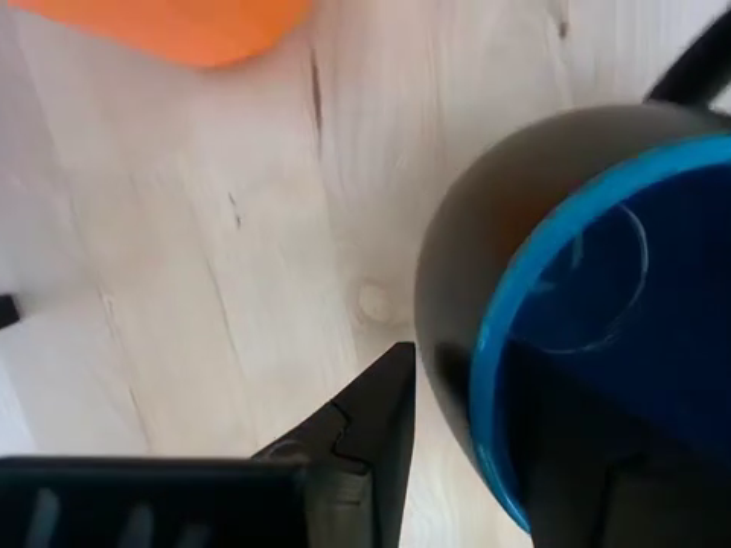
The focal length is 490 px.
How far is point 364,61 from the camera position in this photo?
0.570 ft

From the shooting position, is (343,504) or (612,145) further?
(612,145)

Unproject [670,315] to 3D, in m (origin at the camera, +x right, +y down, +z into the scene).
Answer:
(0.095, 0.013, 0.145)

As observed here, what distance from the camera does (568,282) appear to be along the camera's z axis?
0.557 ft

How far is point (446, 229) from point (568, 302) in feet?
0.257

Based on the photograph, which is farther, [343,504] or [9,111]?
[9,111]

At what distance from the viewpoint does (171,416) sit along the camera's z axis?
0.214 meters

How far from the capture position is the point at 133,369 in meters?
0.210

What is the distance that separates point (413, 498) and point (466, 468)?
0.091ft

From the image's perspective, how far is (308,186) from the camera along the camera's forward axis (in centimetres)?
18.6

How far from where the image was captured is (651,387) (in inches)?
5.50

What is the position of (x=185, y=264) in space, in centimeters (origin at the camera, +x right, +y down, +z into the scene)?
(-6.9, -0.4, 19.8)

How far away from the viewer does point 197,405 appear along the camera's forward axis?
212 mm

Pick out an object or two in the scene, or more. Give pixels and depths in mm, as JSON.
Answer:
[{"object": "dark blue mug", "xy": [654, 306], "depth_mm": 152}]

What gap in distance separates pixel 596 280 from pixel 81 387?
0.209m

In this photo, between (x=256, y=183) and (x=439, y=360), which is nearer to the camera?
(x=439, y=360)

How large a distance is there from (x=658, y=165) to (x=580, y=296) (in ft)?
0.339

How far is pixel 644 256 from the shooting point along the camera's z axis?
15.8cm
